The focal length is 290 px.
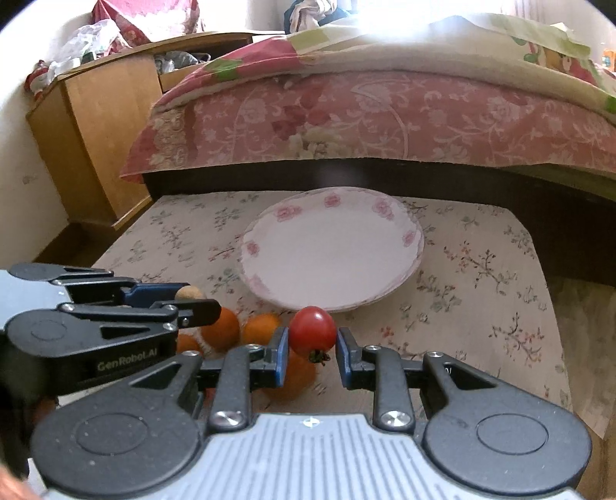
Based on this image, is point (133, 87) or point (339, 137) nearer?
point (339, 137)

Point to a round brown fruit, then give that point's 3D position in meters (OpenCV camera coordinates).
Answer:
(189, 292), at (-0.086, 0.018, 0.191)

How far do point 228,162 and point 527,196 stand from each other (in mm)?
429

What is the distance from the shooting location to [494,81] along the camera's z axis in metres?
0.241

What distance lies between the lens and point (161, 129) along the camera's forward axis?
40.8 cm

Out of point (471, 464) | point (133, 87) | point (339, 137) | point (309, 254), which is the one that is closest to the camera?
point (471, 464)

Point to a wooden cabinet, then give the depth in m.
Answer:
(96, 139), 0.599 m

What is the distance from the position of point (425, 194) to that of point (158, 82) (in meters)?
0.947

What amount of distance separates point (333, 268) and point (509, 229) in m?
0.221

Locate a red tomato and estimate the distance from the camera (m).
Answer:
(312, 331), 0.137 m

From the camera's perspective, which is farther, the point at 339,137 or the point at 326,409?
the point at 339,137

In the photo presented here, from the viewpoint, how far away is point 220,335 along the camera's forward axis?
222mm

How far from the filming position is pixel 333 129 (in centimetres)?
33.4

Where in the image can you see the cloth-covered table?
(481, 276)

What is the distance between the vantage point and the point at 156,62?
28.17 inches

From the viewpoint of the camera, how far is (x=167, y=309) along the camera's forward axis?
0.150m

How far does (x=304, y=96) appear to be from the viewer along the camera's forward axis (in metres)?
0.326

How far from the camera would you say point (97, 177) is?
646 millimetres

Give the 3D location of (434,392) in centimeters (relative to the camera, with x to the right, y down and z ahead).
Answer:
(3.6, 3.7, 7.3)

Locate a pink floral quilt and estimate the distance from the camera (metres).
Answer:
[365, 115], 0.314 metres

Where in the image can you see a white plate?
[254, 250]

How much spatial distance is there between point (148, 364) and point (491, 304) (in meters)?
0.262

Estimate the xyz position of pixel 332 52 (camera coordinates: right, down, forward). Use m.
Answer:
(0.027, -0.262, 0.276)
